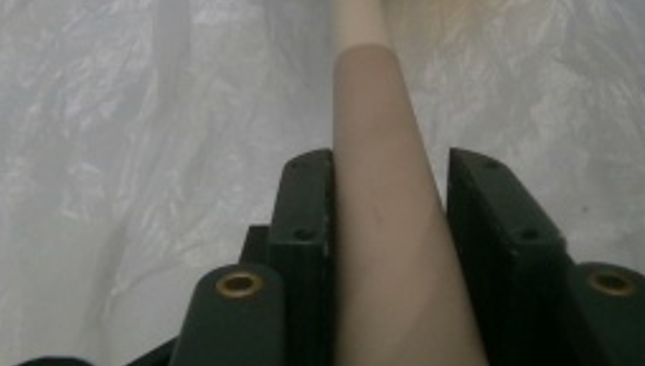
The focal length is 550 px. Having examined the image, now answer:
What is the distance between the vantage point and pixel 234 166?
0.623 feet

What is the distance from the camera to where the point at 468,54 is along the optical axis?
220 mm

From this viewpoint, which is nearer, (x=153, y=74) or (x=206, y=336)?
(x=206, y=336)

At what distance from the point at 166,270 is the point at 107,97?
74mm

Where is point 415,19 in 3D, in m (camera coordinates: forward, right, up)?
(0.229, 0.039, 0.069)

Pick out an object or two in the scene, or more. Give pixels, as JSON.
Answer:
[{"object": "pale beige spatula", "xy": [372, 133]}]

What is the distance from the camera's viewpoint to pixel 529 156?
7.72 inches

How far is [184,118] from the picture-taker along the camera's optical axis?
200 millimetres

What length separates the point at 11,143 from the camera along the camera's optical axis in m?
0.195

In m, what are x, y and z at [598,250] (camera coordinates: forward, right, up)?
(0.180, 0.091, -0.022)

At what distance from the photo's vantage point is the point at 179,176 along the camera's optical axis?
18.8 cm

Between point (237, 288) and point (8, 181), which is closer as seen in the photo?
point (237, 288)

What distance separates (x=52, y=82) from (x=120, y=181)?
0.055 m

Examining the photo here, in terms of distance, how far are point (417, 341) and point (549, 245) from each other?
2.1 centimetres

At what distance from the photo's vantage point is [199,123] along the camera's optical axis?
0.650 feet

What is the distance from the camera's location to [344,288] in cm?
7.8

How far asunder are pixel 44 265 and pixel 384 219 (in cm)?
13.3
